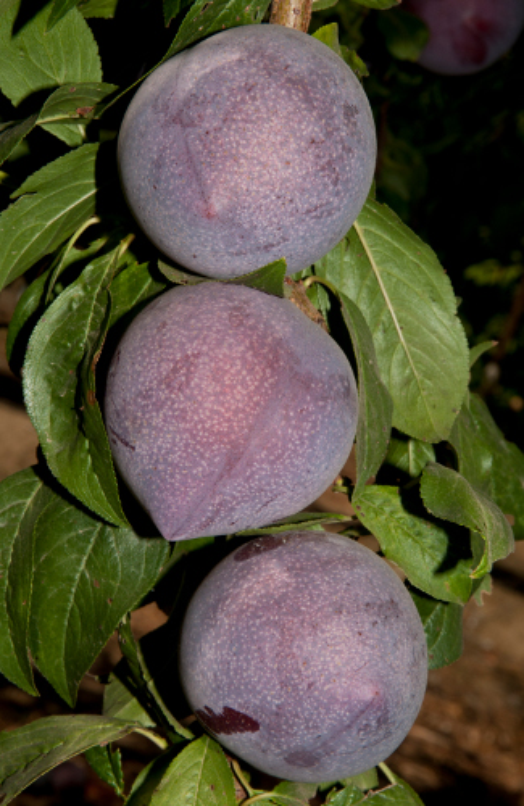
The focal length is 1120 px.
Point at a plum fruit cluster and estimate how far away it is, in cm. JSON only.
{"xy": [260, 400], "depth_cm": 25.5}
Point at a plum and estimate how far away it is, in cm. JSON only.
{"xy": [247, 150], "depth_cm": 24.9}
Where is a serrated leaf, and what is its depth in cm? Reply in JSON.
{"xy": [74, 390], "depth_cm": 27.8}
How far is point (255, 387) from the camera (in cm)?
25.5
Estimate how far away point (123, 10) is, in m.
0.32
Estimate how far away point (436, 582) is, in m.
0.30
